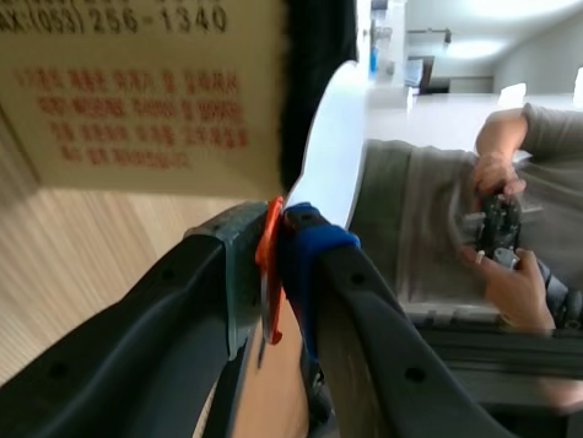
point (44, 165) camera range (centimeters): 17.8
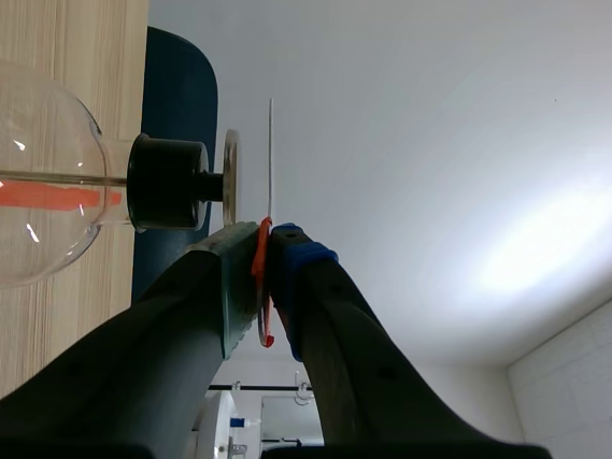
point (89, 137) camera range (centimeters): 15.5
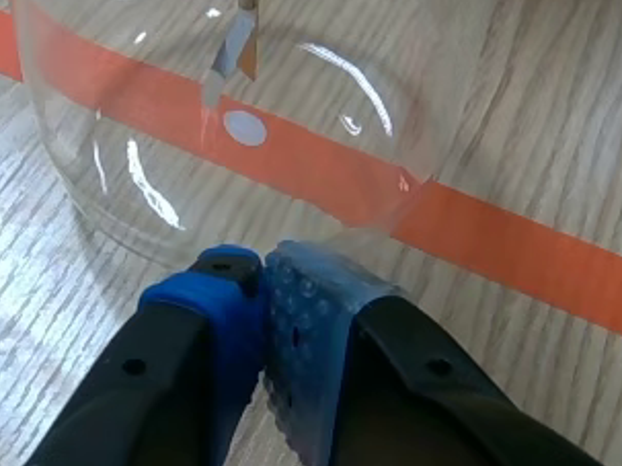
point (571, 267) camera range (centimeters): 19.3
